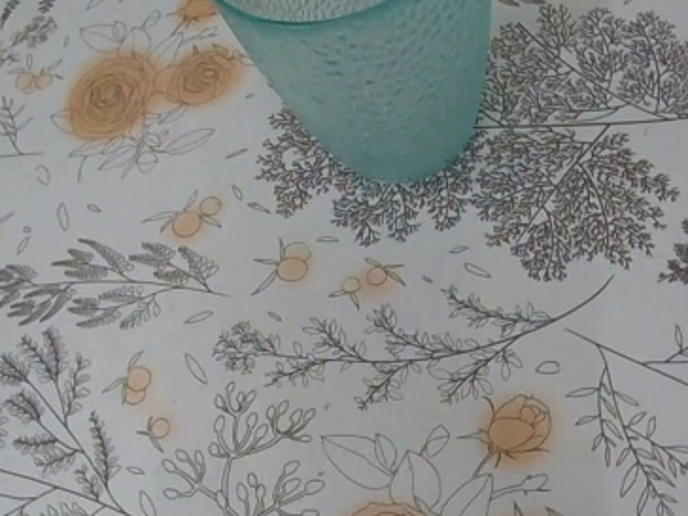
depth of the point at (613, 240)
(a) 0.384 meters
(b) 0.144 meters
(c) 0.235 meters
c
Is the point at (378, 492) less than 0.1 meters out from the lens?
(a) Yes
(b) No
b
